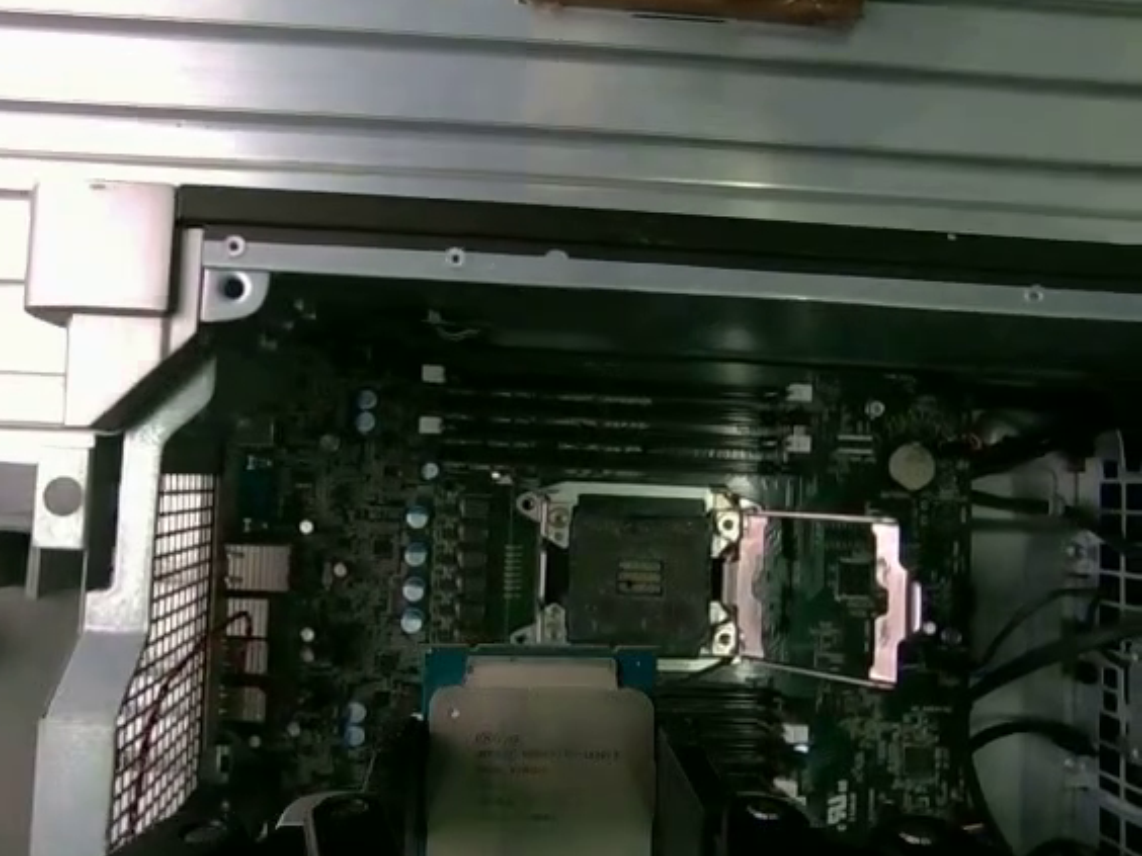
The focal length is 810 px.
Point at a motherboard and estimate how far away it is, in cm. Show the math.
Position in the image: (758, 525)
Edges: (226, 555), (965, 603)
Span in pixels = sqrt((965 - 226)**2 + (603 - 555)**2) = 741 px
True span ~ 30.3 cm
Depth = focal length * true span / span in pixels = 810 * 30.3 / 741 = 33.1 cm
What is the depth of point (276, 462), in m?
0.327
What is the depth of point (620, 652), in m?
0.159
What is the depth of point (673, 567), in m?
0.330
